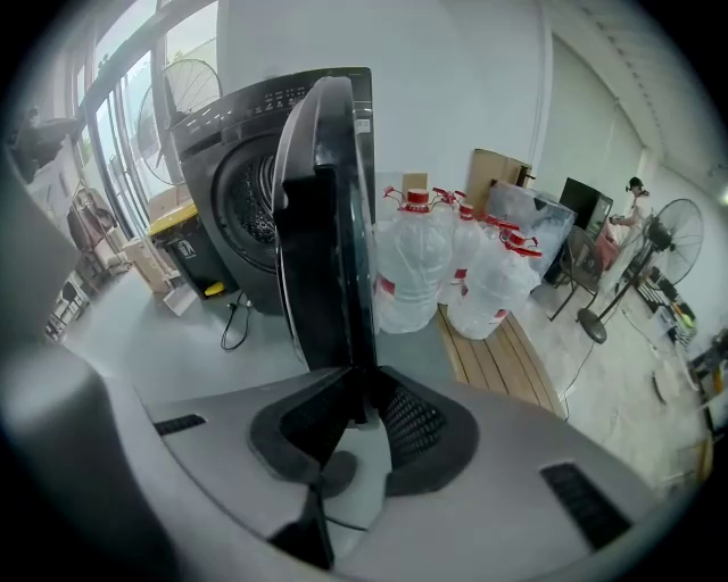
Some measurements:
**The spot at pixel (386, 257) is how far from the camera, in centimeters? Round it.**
Depth: 53 centimeters.

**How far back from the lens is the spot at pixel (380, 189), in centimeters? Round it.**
Maybe 97 centimeters.

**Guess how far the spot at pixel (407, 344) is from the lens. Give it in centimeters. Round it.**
Estimated at 67 centimeters.

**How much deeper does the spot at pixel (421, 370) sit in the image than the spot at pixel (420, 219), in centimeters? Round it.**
Roughly 13 centimeters farther from the camera.

